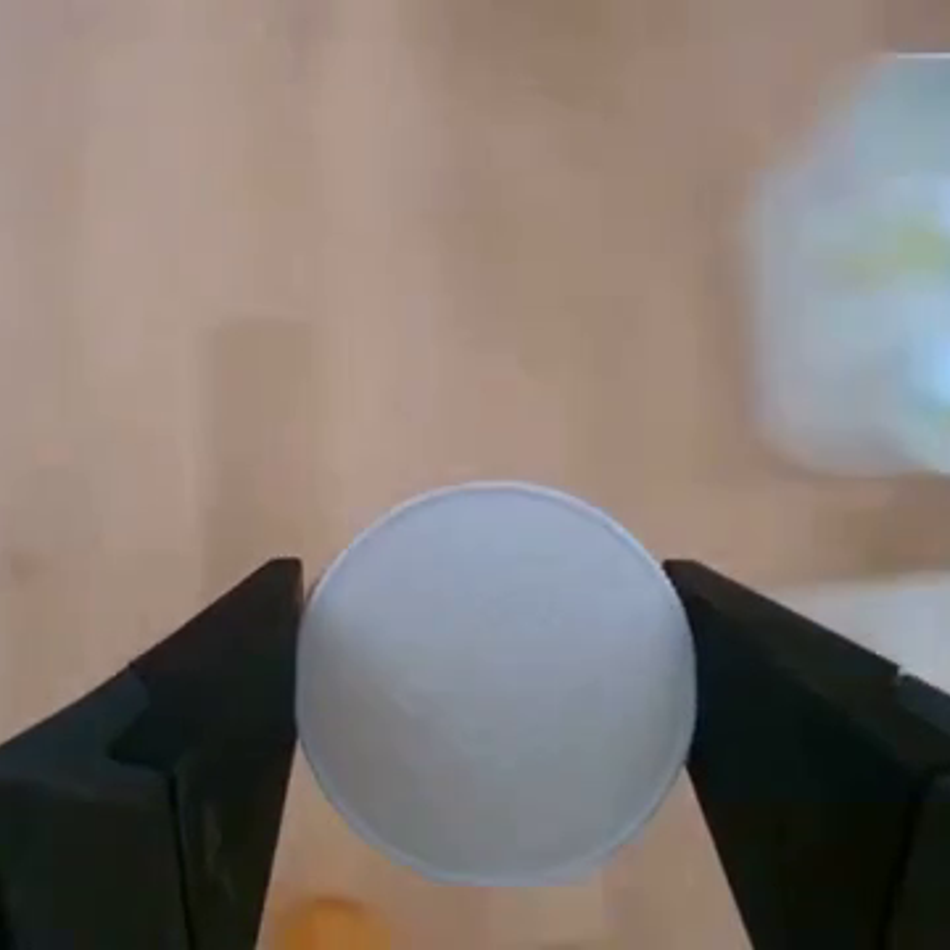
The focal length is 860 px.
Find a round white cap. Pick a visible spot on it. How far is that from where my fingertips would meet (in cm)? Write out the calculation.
Where the fingertips would meet: at (468, 615), depth: about 10.9 cm
Round white cap: at (492, 642), depth: about 9.2 cm
Ahead = object depth - fingertip depth = 9.2 - 10.9 = -1.7 cm
Right of the fingertips: about 0.1 cm
Down from the fingertips: about 0.0 cm
Distance = sqrt(ahead^2 + right^2 + down^2) = sqrt((-1.7)^2 + 0.1^2 + 0.0^2) = 1.7 cm
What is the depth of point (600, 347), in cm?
33.5
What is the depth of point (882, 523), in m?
0.349
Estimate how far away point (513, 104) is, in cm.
34.1
